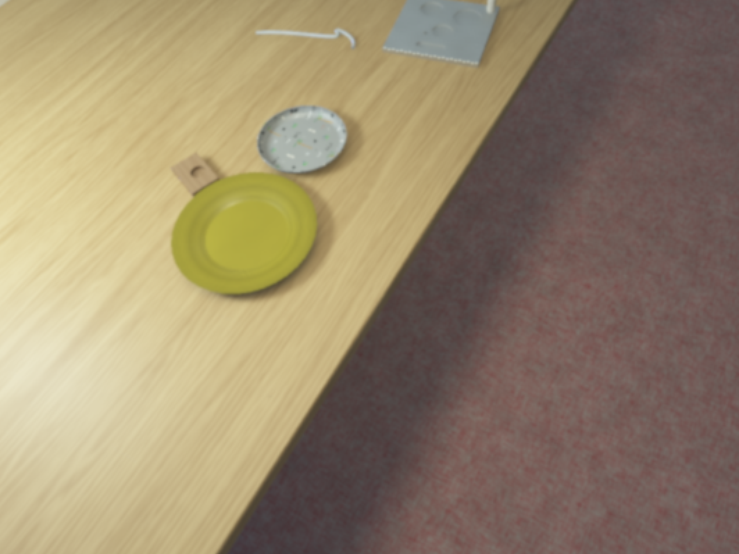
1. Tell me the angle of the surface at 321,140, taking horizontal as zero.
0°
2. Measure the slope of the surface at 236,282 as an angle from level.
15°
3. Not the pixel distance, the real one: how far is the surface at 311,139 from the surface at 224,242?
21.1 centimetres
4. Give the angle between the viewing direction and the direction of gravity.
30°
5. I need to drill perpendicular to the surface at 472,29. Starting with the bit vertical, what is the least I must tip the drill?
4°
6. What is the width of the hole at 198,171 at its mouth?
2.2 centimetres
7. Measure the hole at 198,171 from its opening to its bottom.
0.6 centimetres
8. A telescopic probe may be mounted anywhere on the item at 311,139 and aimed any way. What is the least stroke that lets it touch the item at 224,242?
0.9 centimetres
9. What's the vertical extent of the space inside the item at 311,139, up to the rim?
1.3 centimetres
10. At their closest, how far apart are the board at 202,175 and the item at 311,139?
6.7 centimetres
